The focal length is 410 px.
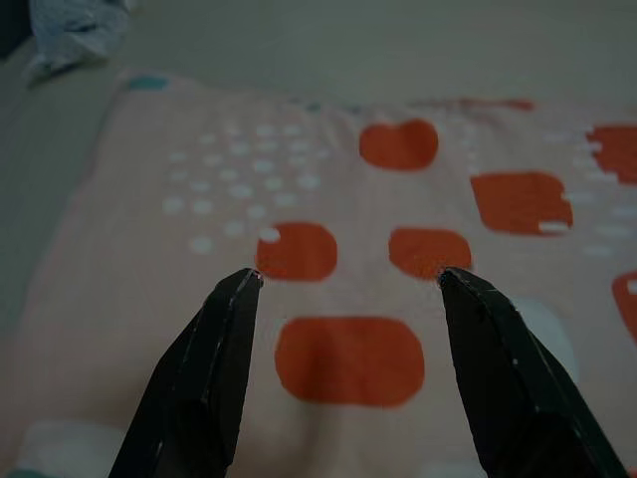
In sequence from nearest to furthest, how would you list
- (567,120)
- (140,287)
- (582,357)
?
(582,357) → (140,287) → (567,120)

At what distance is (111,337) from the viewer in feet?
0.77

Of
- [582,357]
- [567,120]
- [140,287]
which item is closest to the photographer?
[582,357]

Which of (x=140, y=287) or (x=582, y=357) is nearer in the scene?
(x=582, y=357)

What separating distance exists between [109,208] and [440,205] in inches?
8.69

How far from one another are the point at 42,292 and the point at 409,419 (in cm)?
22.9

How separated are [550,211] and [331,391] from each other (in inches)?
6.73

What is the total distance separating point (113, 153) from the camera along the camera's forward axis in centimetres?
31.1

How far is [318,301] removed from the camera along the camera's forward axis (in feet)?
0.76

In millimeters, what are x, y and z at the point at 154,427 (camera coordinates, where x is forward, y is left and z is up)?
(64, 26, -30)

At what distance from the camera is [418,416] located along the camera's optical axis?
20.1cm

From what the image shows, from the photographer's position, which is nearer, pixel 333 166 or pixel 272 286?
pixel 272 286

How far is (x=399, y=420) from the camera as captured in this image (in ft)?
0.66

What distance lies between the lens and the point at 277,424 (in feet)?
0.68

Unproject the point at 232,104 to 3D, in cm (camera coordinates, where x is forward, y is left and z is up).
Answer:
(35.7, 7.6, 11.9)

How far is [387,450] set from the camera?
0.20 meters

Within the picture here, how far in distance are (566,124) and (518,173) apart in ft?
0.24

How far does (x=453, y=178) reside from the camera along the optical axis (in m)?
0.27

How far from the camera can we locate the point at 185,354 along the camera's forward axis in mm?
76

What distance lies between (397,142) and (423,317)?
5.56 inches

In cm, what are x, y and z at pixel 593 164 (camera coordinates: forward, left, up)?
(26.8, -18.2, 4.9)

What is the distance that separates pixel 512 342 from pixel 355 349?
0.477ft
